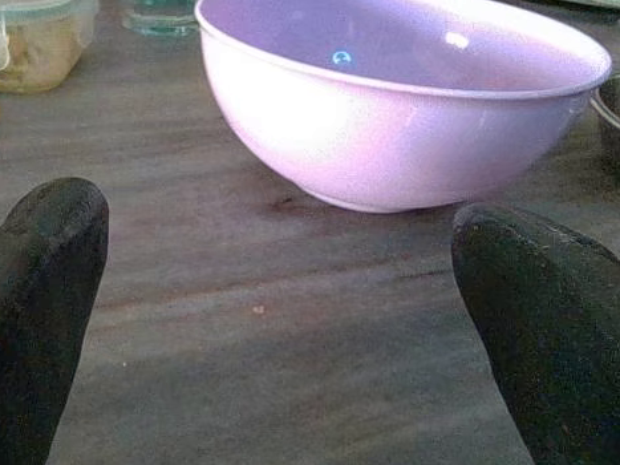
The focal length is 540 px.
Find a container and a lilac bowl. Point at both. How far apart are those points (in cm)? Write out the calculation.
Container: pixel (17, 20), depth: about 24.4 cm
Lilac bowl: pixel (392, 97), depth: about 14.0 cm
Offset across the image: about 15.2 cm
Depth offset = 24.4 - 14.0 = 10.4 cm
Straight-line distance = sqrt(offset across the image^2 + depth offset^2) = sqrt(15.2^2 + 10.4^2) = 18.4 cm
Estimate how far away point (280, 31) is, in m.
0.230
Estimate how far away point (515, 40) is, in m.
0.225
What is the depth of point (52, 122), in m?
0.246
